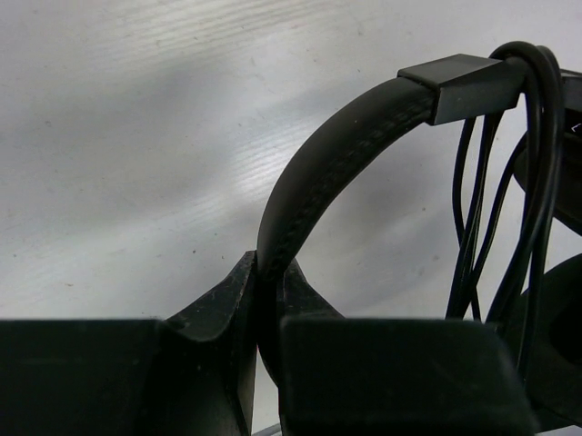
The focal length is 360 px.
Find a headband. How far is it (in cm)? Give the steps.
Location: (337, 136)
Edge pixels: (258, 231), (494, 59)
Apparent size = √((494 - 258)² + (231 - 59)²) = 292 px
True size ≈ 8.3 cm
Depth = focal length · true size / apparent size = 360 · 8.3 / 292 = 10.2 cm
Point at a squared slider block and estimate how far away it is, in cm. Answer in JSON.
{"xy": [459, 81], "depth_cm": 8.9}
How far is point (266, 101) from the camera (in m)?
0.210
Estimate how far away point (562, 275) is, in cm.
15.9
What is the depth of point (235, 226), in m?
0.236
